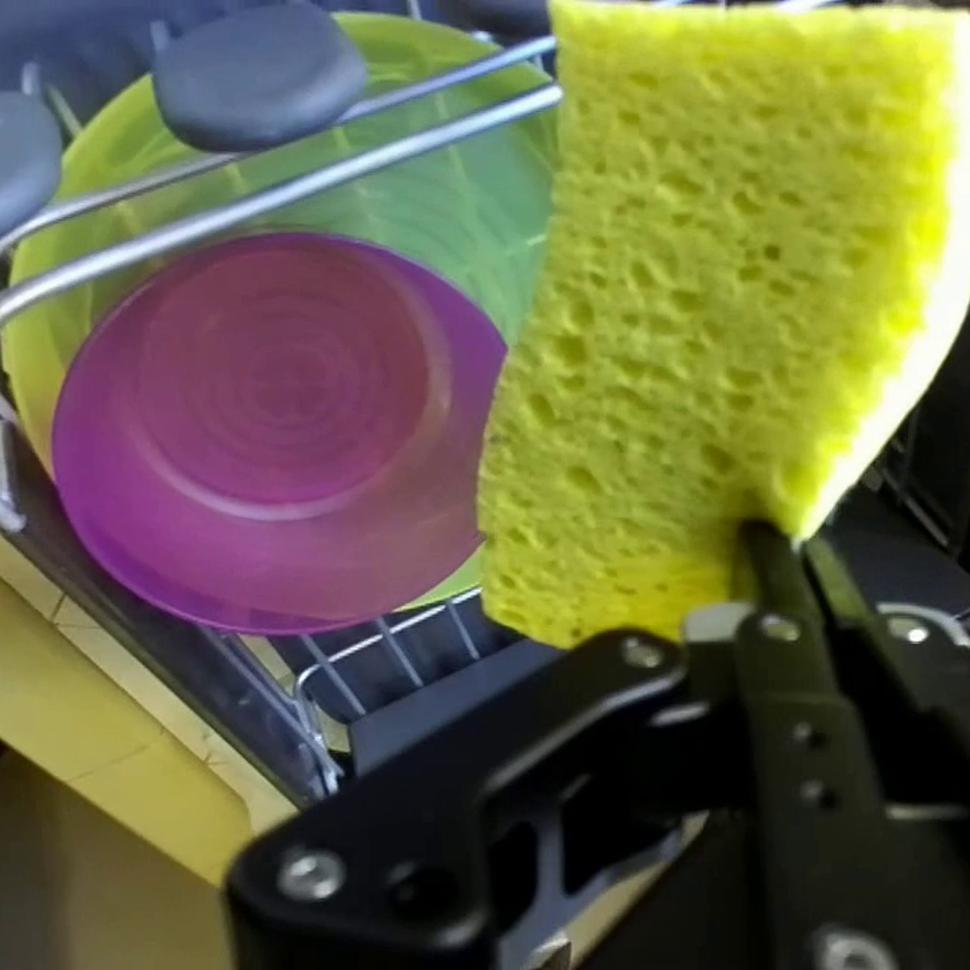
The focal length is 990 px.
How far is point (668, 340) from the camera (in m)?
0.15
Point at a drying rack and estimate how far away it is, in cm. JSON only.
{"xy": [259, 78], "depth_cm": 18.5}
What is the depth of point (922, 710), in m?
0.11
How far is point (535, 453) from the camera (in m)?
0.17
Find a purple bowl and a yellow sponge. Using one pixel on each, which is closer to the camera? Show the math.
Purple bowl: at (272, 404), depth ≈ 29.9 cm
Yellow sponge: at (730, 284), depth ≈ 14.7 cm
Depths: 14.7 < 29.9
Closer to the camera: yellow sponge
